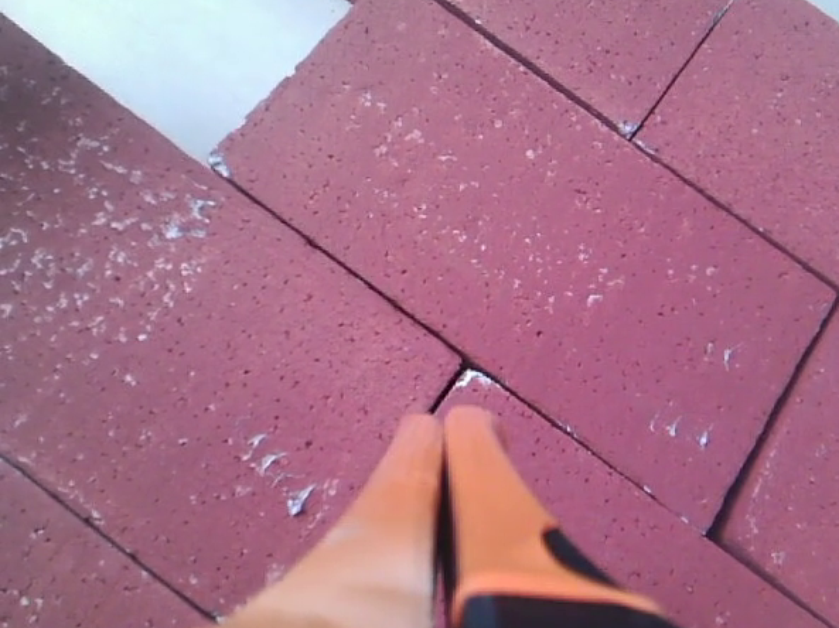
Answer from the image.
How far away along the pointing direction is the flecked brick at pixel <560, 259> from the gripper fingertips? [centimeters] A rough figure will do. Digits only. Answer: 16
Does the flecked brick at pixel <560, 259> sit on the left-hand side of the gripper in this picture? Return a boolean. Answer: False
